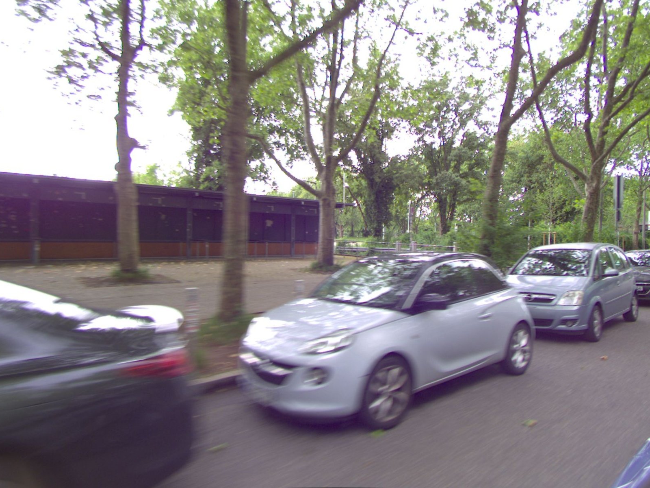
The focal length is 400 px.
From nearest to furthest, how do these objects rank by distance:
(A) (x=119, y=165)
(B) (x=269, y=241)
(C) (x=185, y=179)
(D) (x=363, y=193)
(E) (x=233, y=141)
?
1. (E) (x=233, y=141)
2. (A) (x=119, y=165)
3. (B) (x=269, y=241)
4. (C) (x=185, y=179)
5. (D) (x=363, y=193)

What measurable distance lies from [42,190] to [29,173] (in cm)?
116

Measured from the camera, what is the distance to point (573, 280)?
6.49 metres

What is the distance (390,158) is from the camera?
117 feet

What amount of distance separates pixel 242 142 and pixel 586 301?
19.0 feet

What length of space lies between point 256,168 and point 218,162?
12.3ft

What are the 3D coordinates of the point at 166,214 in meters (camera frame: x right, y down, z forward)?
(-7.90, -1.40, 20.37)

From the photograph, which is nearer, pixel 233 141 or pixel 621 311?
pixel 233 141

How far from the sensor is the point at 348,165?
120ft

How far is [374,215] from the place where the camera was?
124 feet

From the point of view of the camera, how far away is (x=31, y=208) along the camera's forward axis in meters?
15.9

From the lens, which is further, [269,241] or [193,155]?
[193,155]

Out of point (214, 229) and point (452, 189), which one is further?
point (452, 189)

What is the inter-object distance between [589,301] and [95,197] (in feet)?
58.6

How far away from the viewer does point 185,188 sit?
27891 millimetres

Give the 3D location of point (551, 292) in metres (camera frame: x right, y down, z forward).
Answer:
(3.72, 0.76, 6.53)

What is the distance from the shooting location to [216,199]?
20.5 m

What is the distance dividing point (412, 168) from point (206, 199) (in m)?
19.5

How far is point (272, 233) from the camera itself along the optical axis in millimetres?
24153

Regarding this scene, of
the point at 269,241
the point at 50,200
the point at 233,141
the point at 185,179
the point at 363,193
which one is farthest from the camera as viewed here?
the point at 363,193

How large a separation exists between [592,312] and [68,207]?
19485 millimetres

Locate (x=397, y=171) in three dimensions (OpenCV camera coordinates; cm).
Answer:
(640, -620, 3529)

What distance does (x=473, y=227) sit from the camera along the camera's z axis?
10560 mm
